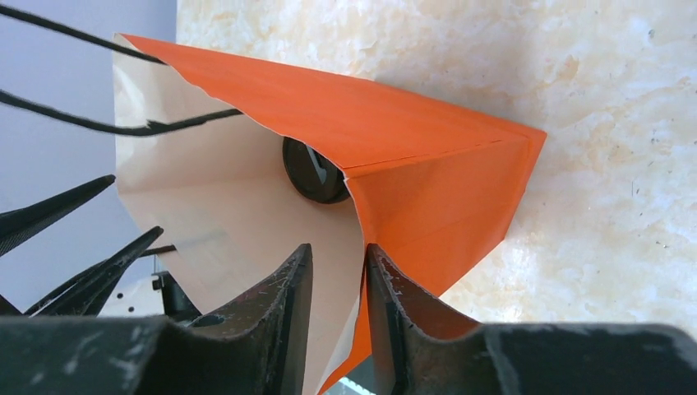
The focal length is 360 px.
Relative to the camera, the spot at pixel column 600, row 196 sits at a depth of 303 mm.
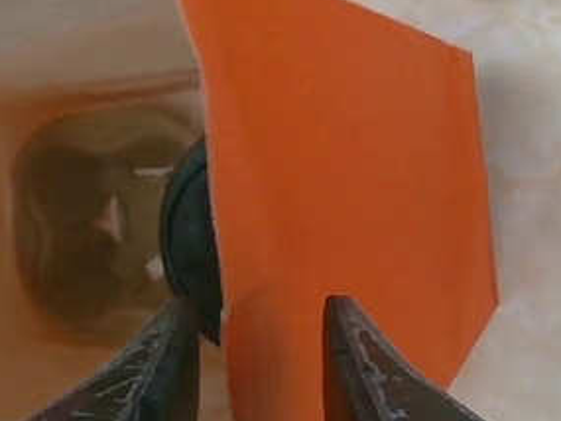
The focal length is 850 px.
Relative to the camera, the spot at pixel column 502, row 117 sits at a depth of 385 mm.
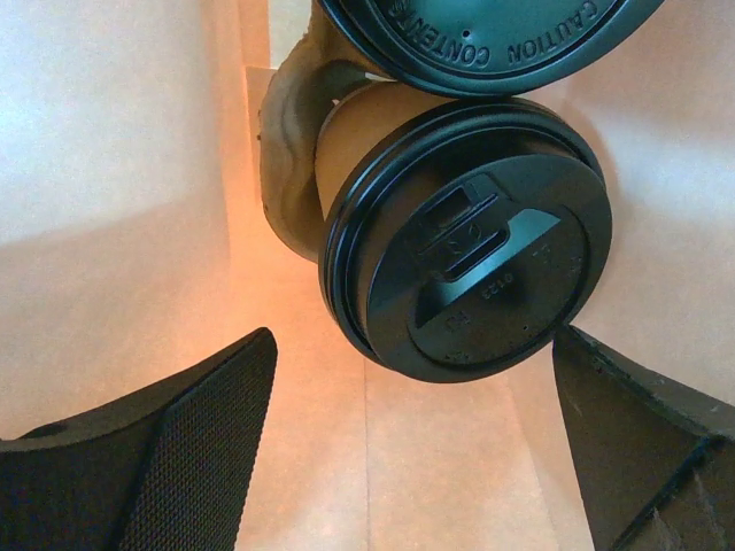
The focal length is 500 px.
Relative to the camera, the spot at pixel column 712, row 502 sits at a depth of 65 mm.
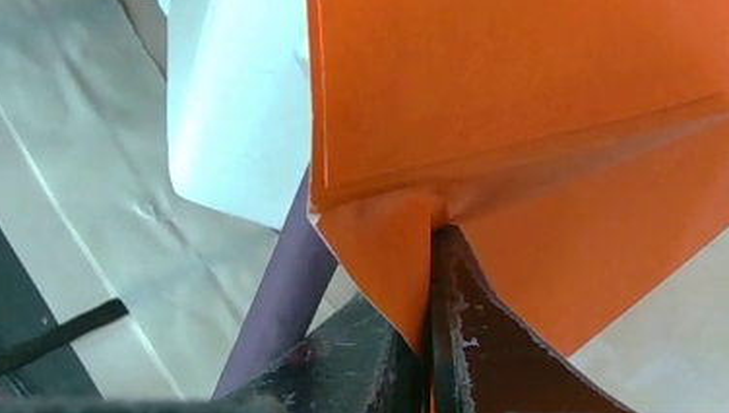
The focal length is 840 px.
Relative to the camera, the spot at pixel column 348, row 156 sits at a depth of 96 mm.
